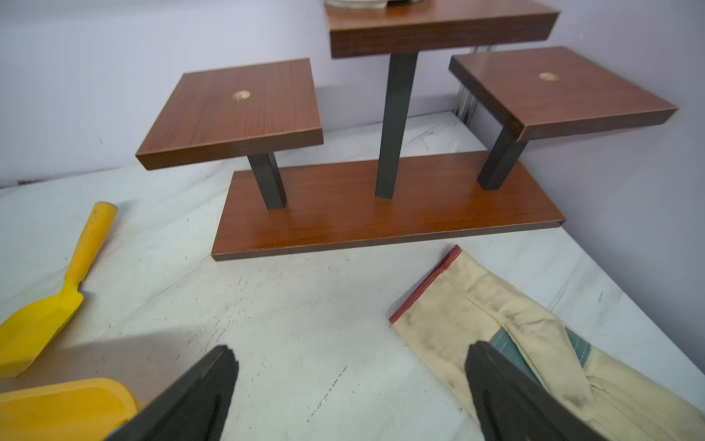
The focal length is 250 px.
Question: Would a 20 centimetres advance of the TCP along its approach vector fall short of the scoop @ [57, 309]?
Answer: Nope.

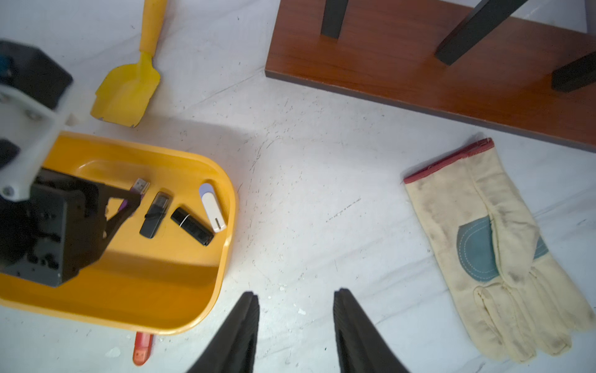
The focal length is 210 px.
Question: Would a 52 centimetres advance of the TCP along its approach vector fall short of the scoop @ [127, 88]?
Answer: Nope.

